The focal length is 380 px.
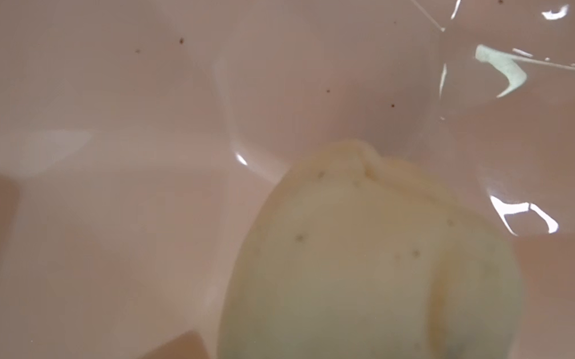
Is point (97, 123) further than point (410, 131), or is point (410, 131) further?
point (410, 131)

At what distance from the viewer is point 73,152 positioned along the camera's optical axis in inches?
4.37

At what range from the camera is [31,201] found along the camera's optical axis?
112mm

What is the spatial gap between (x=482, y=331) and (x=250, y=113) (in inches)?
3.59

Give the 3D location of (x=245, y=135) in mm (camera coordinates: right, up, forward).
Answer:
(-13, 14, 133)

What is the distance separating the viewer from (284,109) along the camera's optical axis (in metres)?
0.130

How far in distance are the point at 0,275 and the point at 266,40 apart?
8.7 centimetres

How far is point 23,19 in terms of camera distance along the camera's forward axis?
0.089 m

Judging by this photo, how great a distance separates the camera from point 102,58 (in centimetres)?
10.1

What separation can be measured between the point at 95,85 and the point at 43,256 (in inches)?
1.77

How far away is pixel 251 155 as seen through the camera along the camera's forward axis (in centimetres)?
13.7

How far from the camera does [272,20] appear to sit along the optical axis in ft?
0.371

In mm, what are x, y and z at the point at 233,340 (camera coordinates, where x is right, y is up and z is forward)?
(-8, -26, 74)

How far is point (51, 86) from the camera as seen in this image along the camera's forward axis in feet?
0.329

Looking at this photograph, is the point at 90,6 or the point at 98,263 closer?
the point at 90,6

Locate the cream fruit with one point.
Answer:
[373, 306]
